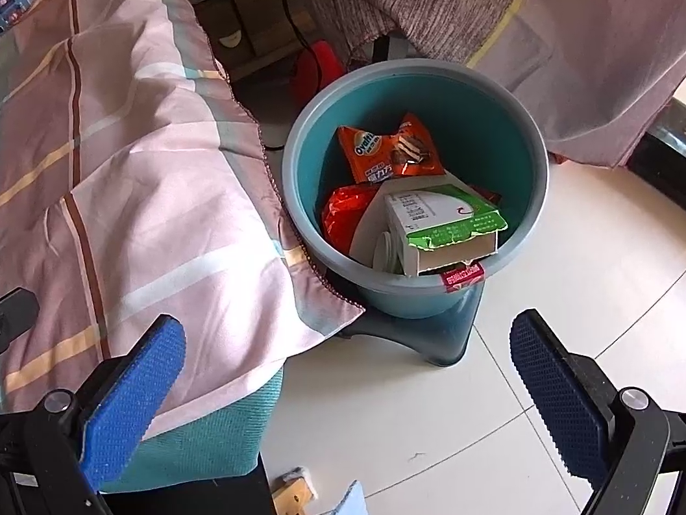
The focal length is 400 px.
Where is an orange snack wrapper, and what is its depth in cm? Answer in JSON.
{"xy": [409, 151], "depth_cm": 38.7}
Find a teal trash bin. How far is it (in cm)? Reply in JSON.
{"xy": [489, 139], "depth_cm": 40.3}
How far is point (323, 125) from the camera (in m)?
0.398
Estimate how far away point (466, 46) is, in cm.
41.6
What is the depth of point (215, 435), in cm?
20.2
